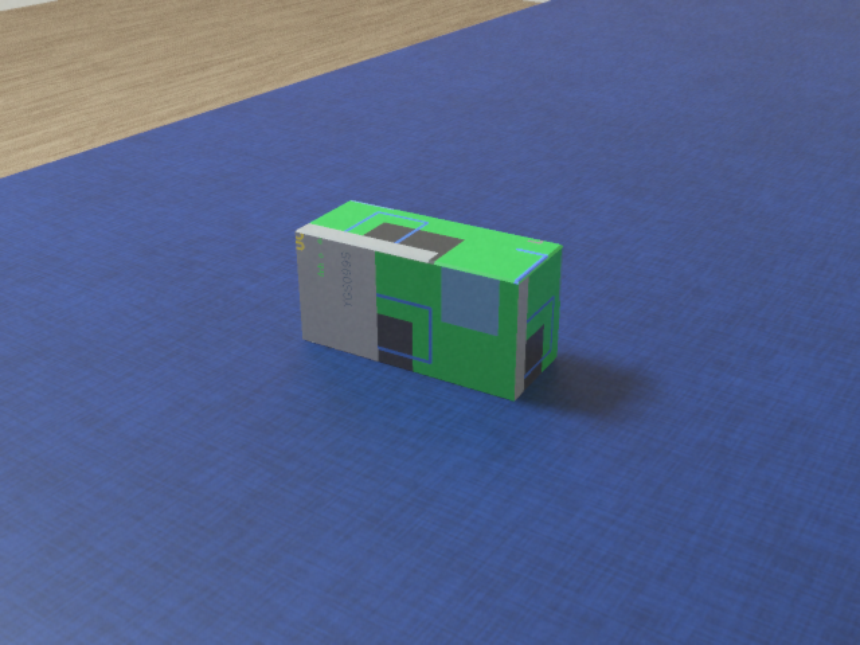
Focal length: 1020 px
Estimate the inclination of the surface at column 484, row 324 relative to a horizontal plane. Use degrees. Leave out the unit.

90

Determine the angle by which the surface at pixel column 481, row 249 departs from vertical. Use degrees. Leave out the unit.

90

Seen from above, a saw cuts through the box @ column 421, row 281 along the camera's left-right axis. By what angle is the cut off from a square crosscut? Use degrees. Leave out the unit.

60

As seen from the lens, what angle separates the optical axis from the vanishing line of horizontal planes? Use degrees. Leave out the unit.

27

